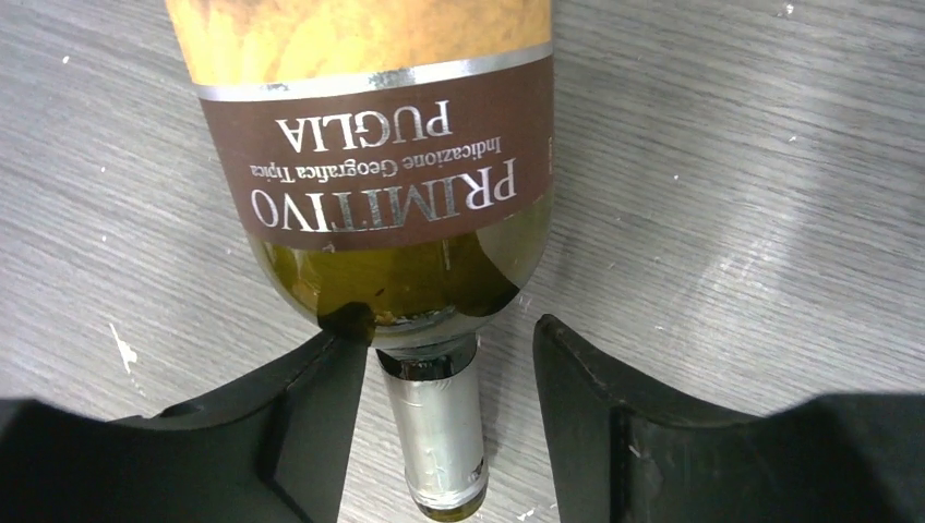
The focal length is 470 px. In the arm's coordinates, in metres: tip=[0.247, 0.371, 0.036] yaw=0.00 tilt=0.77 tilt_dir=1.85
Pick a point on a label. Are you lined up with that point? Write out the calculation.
Label: pixel (396, 163)
Spot straight below the gripper: (447, 324)
Error right in the image ≈ 0.009 m (as if seen from straight overhead; perspective puts the point's pixel left of the landing spot)
Error up in the image ≈ 0.045 m
Image right, in the arm's axes = (cos(yaw), sin(yaw)) = (cos(0.00), sin(0.00)) = (1.000, 0.000)
Image up, in the arm's axes = (-sin(yaw), cos(yaw)) = (0.000, 1.000)
Move = error right * image right + error up * image up = 0.009 * (1.000, 0.000) + 0.045 * (0.000, 1.000) = (0.009, 0.045) m
Target = tip + move = (0.247, 0.371) + (0.009, 0.045) = (0.256, 0.416) m
Distance to move = sqrt(0.009^2 + 0.045^2) = 0.046 m
Lined up (within 0.02 m)? 0.046 >= 0.02, so no
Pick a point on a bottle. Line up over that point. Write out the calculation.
Bottle: pixel (376, 100)
Spot straight below the gripper: (447, 324)
Error right in the image ≈ 0.007 m (as if seen from straight overhead; perspective puts the point's pixel left of the landing spot)
Error up in the image ≈ 0.055 m
Image right, in the arm's axes = (cos(yaw), sin(yaw)) = (cos(0.00), sin(0.00)) = (1.000, 0.000)
Image up, in the arm's axes = (-sin(yaw), cos(yaw)) = (0.000, 1.000)
Move = error right * image right + error up * image up = 0.007 * (1.000, 0.000) + 0.055 * (0.000, 1.000) = (0.007, 0.055) m
Target = tip + move = (0.247, 0.371) + (0.007, 0.055) = (0.254, 0.426) m
Distance to move = sqrt(0.007^2 + 0.055^2) = 0.055 m
Lined up before moving (within 0.02 m)? 0.055 >= 0.02, so no
